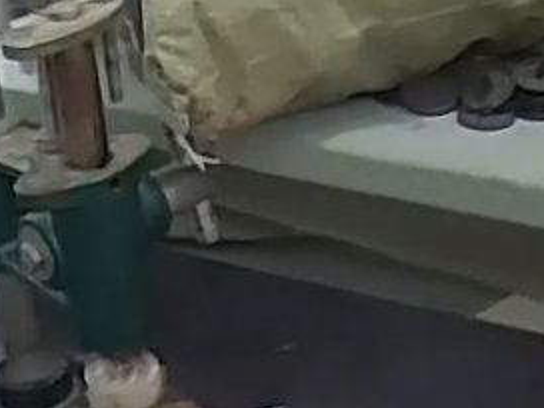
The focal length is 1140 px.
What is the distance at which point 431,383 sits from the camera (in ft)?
2.35

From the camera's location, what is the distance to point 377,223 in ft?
2.75

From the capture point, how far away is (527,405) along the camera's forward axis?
2.330 ft

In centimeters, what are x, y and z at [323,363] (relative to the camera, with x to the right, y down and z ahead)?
(3.5, 10.7, 76.3)

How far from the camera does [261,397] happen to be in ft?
2.44

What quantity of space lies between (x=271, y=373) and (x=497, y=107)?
0.781 ft

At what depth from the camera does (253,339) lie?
80.1cm

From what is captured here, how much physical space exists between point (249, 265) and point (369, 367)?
0.17m

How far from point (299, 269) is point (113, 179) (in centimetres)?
35.4

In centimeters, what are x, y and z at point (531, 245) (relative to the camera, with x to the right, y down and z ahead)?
(18.4, 2.9, 80.7)

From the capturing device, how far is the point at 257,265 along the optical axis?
883mm

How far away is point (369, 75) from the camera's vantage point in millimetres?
688

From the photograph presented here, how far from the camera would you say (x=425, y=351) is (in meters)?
0.74

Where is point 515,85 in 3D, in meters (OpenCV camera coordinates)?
(0.143, -0.070, 0.666)

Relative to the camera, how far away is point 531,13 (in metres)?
0.68
